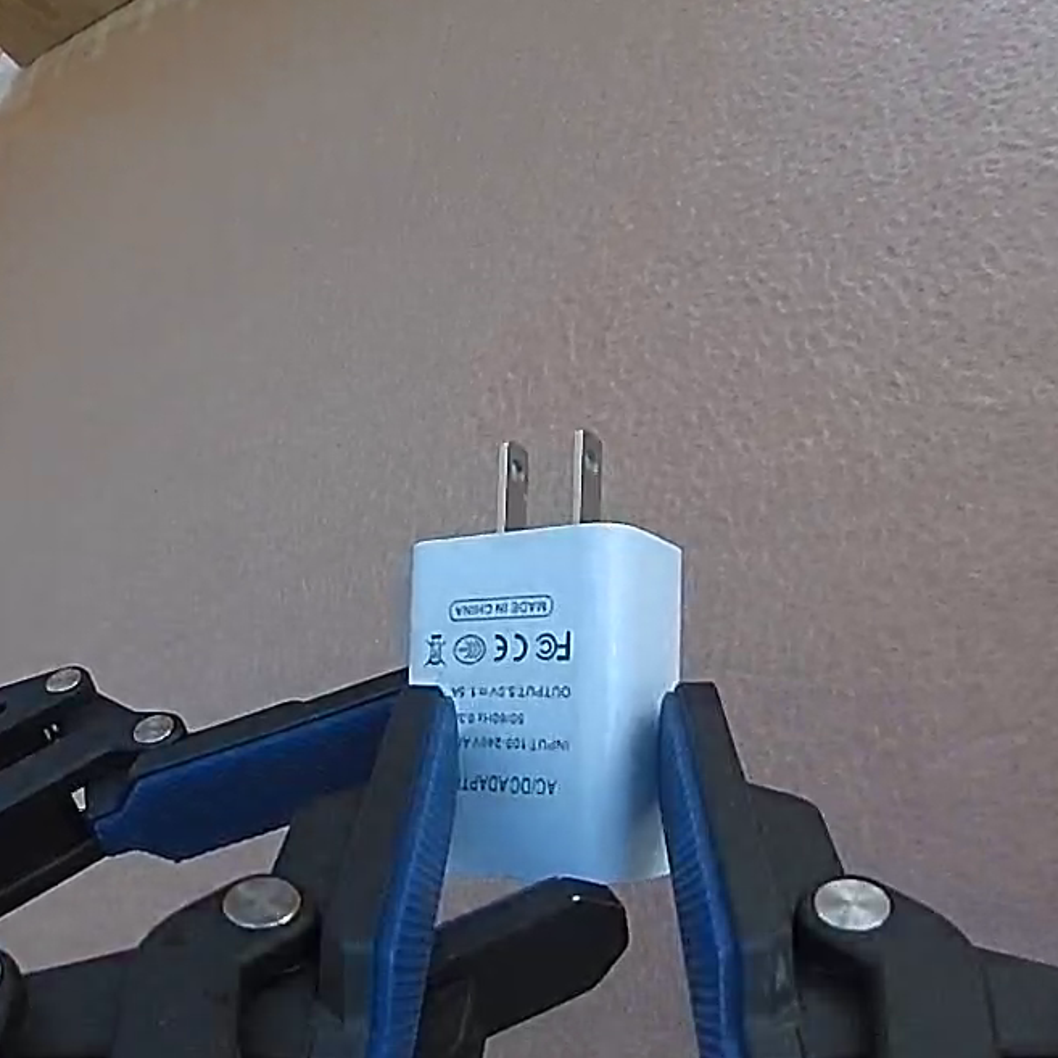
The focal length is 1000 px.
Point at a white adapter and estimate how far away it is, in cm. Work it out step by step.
Pixel: (551, 632)
Edge pixels: (407, 653), (680, 658)
Span in pixels = √((680 − 407)² + (658 − 653)²) = 273 px
Actual span ≈ 3.7 cm
Depth = focal length × actual span ÷ span in pixels = 1000 × 3.7 ÷ 273 = 13.6 cm
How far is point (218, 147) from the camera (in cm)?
39.9
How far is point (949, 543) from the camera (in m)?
0.19
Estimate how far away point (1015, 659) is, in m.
0.18
